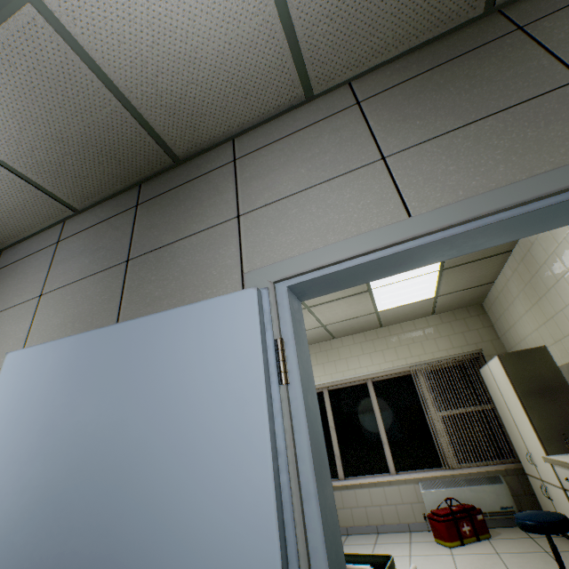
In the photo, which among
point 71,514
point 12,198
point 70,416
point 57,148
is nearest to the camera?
point 71,514

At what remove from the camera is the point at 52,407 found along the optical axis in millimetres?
1274

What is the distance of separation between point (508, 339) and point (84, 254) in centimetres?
596

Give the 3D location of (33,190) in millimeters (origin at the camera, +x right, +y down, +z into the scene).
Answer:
(-1848, -690, 2094)

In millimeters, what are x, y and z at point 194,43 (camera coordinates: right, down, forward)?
(-466, -1245, 1468)

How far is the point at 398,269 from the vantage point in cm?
130

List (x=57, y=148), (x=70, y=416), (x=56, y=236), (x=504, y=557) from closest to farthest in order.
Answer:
(x=70, y=416), (x=57, y=148), (x=56, y=236), (x=504, y=557)

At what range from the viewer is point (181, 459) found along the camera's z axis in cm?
101

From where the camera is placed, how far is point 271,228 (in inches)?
58.5

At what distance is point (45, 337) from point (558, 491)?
5.22m

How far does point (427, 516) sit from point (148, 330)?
4.96m

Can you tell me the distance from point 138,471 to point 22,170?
2.14 meters

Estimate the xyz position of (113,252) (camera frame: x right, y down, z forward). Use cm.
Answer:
(-116, -21, 194)

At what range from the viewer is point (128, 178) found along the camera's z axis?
2105mm

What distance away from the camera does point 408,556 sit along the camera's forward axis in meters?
3.65

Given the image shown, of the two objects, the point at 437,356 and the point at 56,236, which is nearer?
the point at 56,236

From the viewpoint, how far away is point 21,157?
1.87 m

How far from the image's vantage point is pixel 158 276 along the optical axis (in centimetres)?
166

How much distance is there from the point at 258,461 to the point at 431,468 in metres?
5.35

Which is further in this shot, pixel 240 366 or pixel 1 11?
pixel 1 11

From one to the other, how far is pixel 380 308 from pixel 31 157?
15.6ft

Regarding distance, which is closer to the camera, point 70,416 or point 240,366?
point 240,366

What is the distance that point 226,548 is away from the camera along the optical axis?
0.86 m
